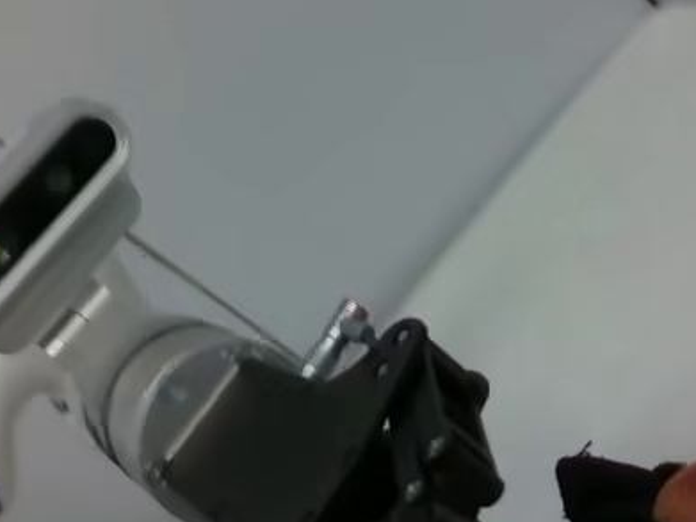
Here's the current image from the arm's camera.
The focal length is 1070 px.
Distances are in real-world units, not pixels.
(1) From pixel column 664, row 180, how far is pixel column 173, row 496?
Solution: 473 mm
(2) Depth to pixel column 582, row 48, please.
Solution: 870 mm
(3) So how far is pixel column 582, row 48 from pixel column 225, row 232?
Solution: 327 mm
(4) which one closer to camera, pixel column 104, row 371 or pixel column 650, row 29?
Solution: pixel column 104, row 371
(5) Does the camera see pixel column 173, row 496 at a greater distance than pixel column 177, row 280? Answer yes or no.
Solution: no
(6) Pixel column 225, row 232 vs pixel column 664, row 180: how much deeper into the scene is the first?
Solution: 135 mm
